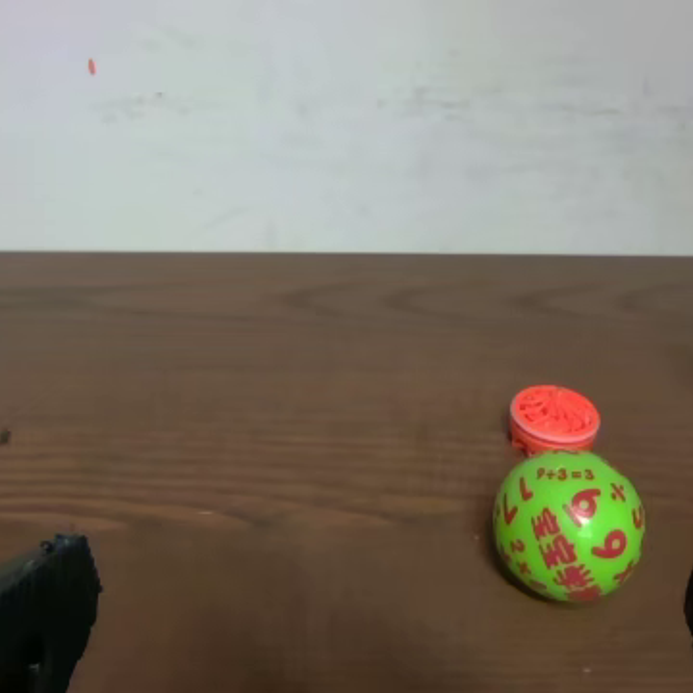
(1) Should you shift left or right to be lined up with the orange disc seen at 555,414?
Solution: I'd say right.
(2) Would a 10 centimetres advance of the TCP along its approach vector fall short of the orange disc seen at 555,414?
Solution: yes
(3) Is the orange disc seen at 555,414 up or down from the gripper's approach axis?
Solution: Go down.
